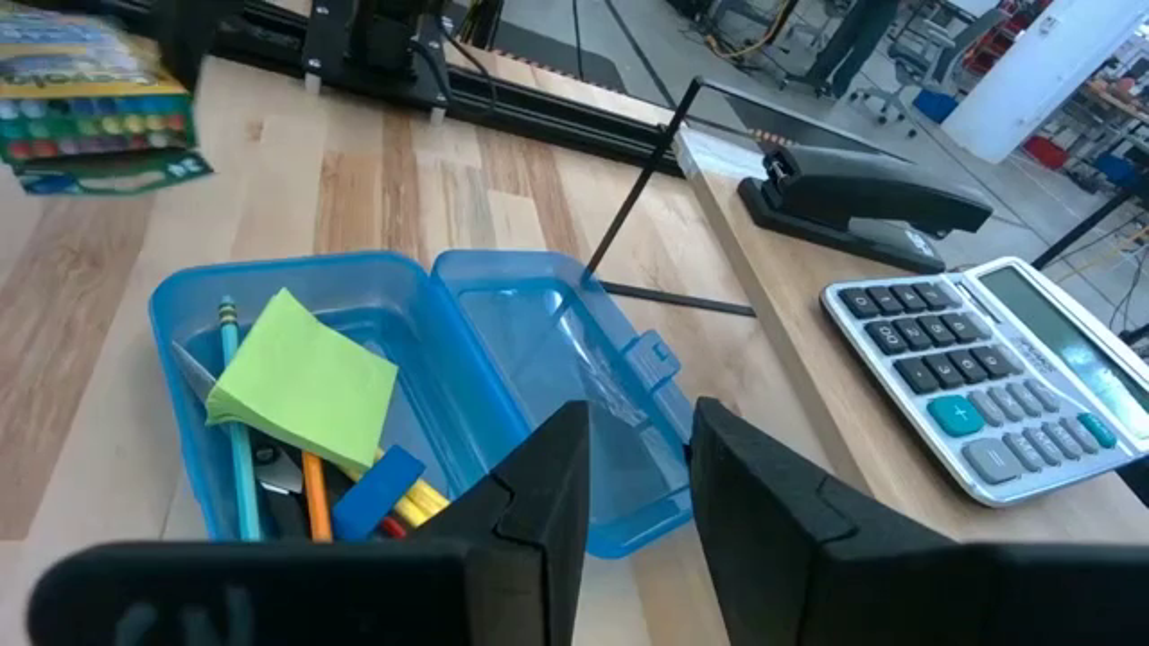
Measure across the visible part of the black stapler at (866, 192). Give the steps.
True size ~ 5.9 cm
Opposite edges: (850, 251), (878, 154)
Size in the image = sqrt((878 - 850)**2 + (251 - 154)**2) = 101 px
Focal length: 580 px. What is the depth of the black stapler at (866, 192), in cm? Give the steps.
Depth = focal length * true size / size in the image = 580 * 5.9 / 101 = 33.9 cm
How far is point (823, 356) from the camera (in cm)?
26.7
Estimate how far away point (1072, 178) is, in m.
4.775
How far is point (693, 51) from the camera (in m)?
3.839
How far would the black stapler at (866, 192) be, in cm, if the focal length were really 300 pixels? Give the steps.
Depth = focal length * true size / size in the image = 300 * 5.9 / 101 = 17.5 cm
